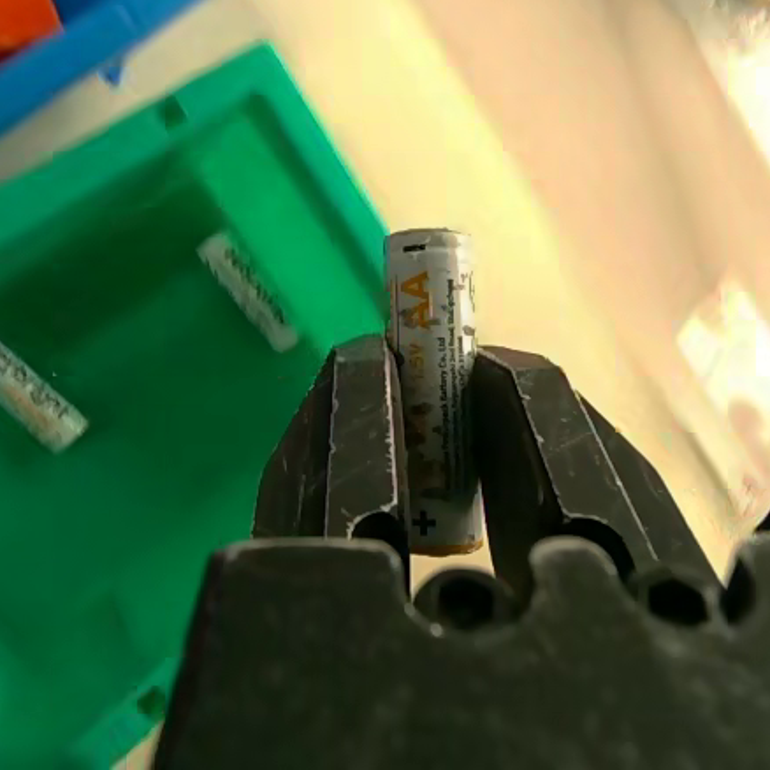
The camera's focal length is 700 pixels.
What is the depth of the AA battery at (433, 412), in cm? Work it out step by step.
Actual size ≈ 4.8 cm
Edge pixels: (426, 228), (439, 553)
Size in pixels = √((439 - 426)² + (553 - 228)²) = 325 px
Distance = focal length × actual size / size in pixels = 700 × 4.8 / 325 = 10.3 cm
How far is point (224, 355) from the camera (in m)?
0.24
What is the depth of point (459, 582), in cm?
6.4
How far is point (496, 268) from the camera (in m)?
0.29
